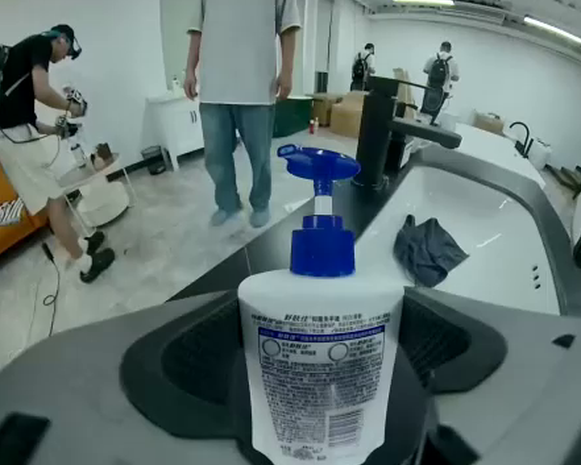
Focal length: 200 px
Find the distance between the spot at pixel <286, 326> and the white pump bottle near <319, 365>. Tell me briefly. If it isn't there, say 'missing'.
The distance is about 0.020 metres.
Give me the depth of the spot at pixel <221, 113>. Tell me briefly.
About 0.888 metres from the camera.
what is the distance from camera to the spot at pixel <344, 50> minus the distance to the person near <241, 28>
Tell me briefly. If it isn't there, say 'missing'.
Depth difference is 2.400 metres.
